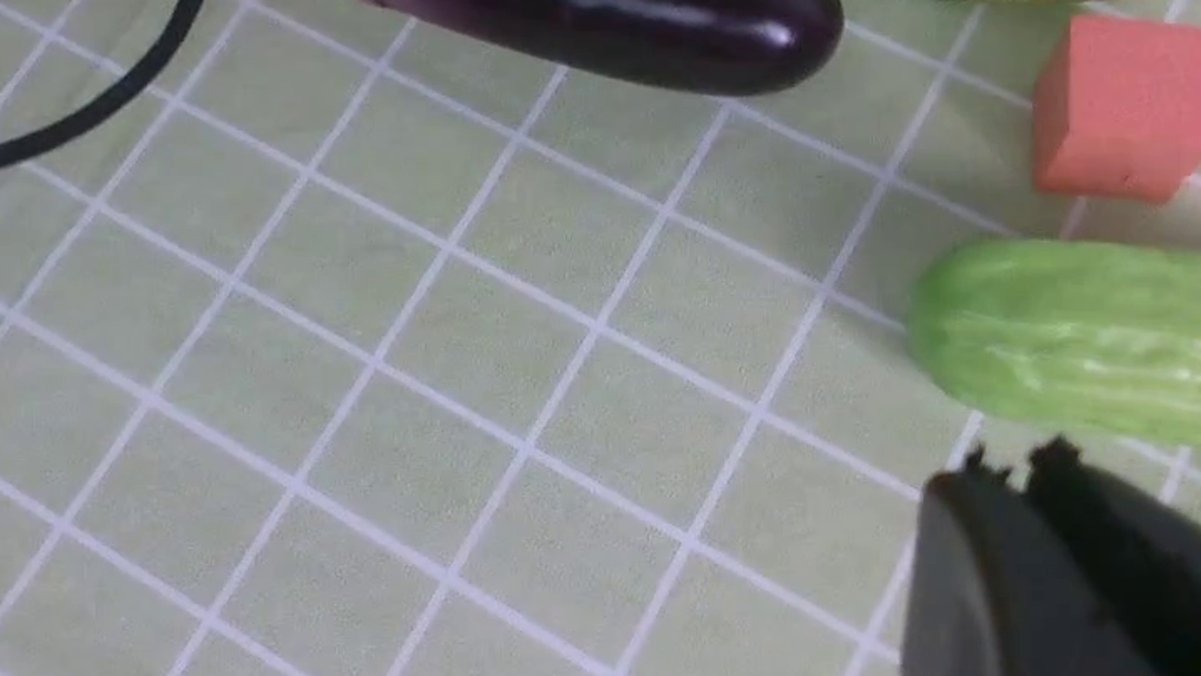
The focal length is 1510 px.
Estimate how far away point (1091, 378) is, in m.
0.355
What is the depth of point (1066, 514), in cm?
10.0
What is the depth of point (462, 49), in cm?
45.6
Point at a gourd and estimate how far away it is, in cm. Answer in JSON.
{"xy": [1175, 345], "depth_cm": 35.1}
